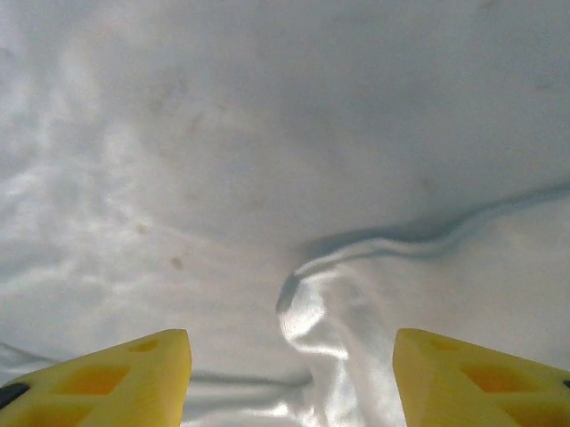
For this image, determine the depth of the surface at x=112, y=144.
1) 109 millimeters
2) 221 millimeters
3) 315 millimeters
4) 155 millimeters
4) 155 millimeters
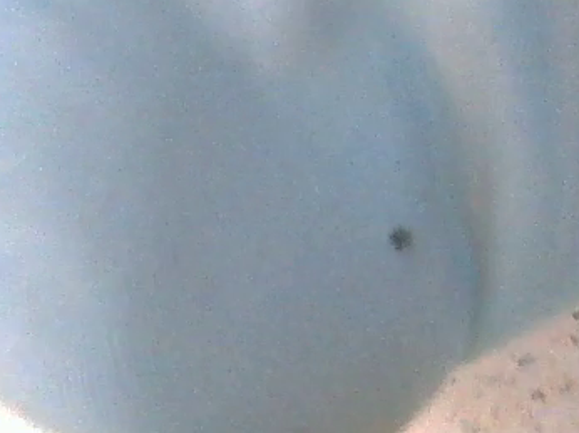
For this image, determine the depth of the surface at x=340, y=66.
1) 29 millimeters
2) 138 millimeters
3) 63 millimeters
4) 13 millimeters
2) 138 millimeters
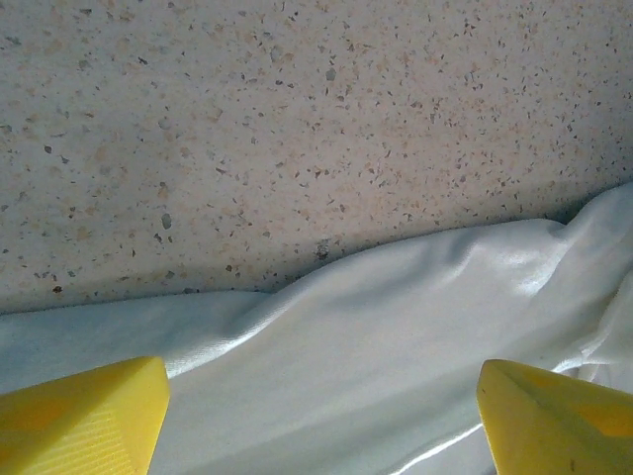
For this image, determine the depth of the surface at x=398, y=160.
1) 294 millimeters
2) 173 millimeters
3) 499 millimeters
2) 173 millimeters
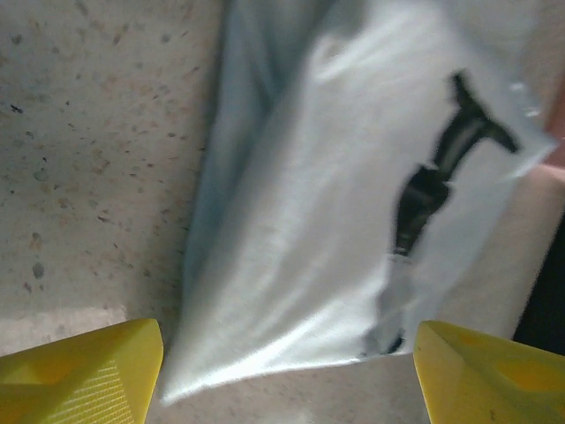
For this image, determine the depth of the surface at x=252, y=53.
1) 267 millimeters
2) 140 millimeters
2) 140 millimeters
